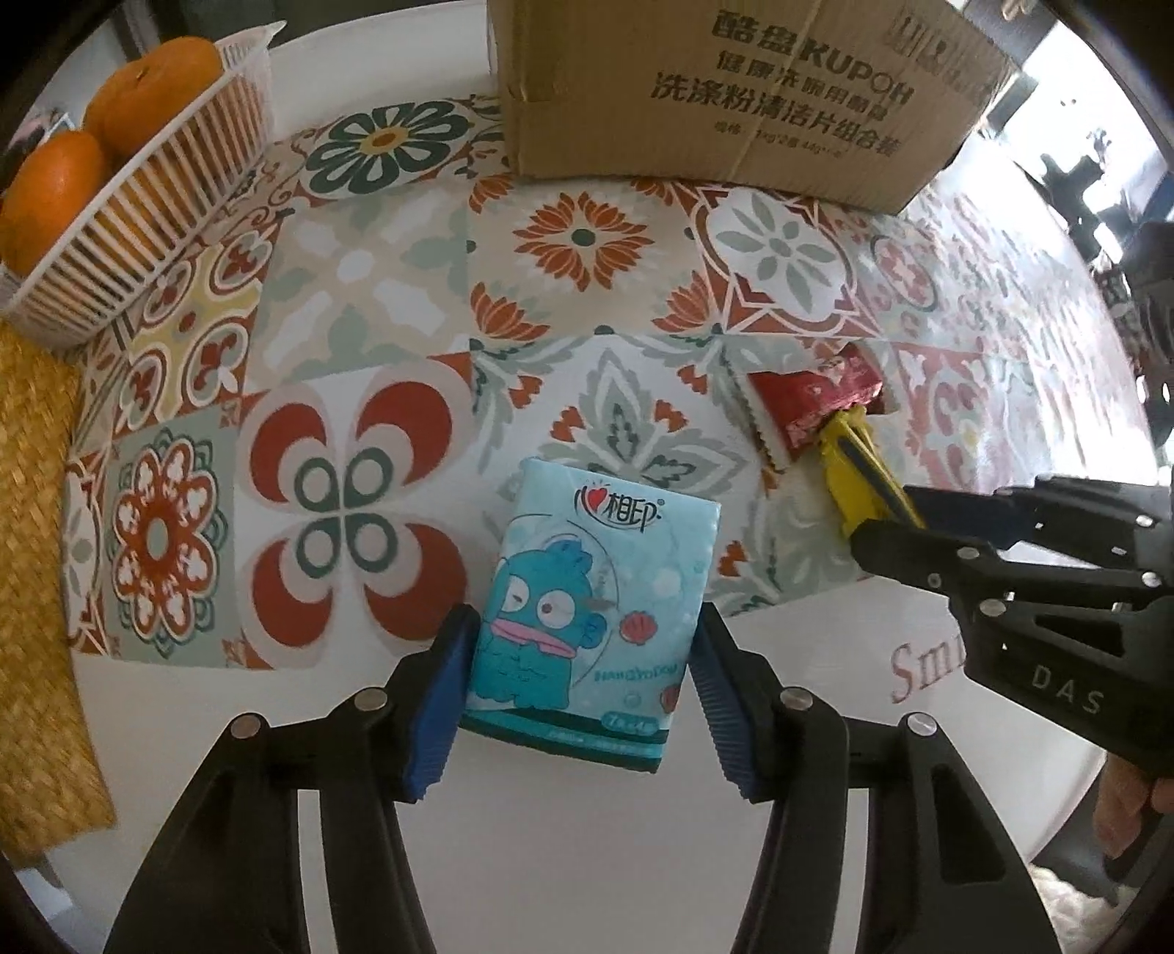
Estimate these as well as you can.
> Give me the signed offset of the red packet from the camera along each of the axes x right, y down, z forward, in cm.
[7.2, -3.2, 13.6]
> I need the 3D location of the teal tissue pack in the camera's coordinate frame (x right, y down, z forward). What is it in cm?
[0.2, 2.8, 10.1]
